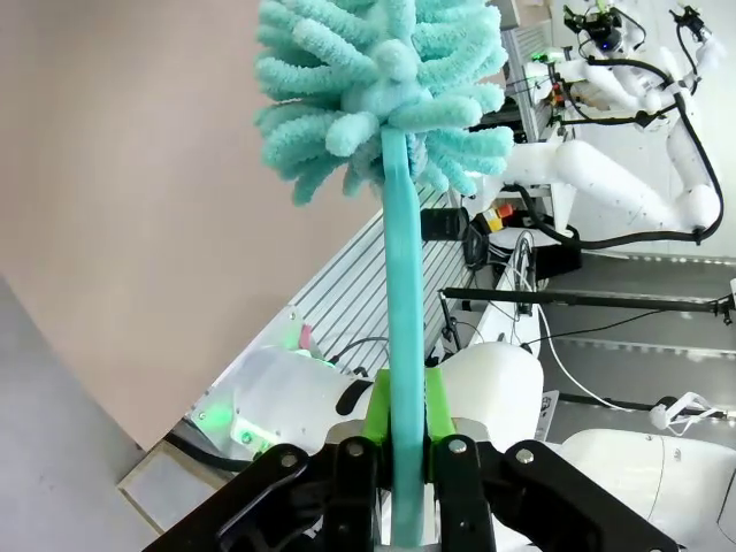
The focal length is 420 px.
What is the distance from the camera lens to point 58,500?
2.871 ft

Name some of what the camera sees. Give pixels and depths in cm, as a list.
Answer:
- teal fluffy duster [384,87]: 10.8 cm

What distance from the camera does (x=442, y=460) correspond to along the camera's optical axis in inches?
3.87

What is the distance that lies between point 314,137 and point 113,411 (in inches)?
12.19

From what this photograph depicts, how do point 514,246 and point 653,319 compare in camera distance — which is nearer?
point 514,246

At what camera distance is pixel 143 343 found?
321mm

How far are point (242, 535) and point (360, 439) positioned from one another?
41 millimetres

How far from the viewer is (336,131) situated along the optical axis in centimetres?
10.5

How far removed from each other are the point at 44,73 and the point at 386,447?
0.347 meters

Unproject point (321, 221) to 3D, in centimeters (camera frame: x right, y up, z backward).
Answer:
(-5.8, 7.4, -49.8)

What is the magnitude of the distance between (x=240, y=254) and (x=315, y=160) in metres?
0.298

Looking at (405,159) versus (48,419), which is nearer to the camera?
(405,159)

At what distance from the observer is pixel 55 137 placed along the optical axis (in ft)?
0.790

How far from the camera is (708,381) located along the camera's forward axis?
7.589ft

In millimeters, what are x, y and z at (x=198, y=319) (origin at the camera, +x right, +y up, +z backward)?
(-160, -34, -367)

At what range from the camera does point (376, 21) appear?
10.9cm

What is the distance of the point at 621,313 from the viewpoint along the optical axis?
3.215 meters
